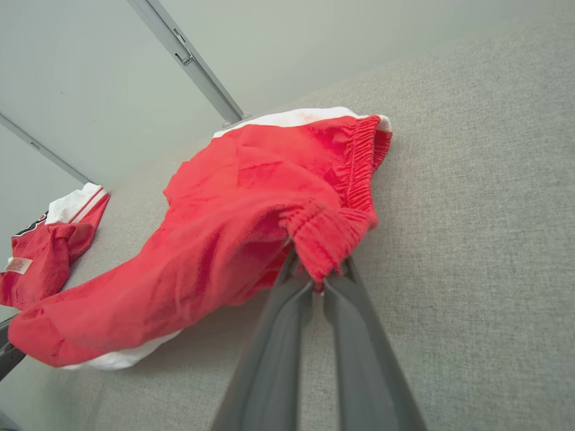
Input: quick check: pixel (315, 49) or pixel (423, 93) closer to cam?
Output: pixel (423, 93)
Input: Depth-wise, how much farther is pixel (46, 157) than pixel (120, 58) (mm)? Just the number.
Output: 413
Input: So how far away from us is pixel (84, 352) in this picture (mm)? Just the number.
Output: 201
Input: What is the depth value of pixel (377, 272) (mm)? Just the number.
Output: 164
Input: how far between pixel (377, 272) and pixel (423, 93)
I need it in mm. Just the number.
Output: 171
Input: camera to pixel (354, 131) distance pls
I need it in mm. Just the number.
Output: 201
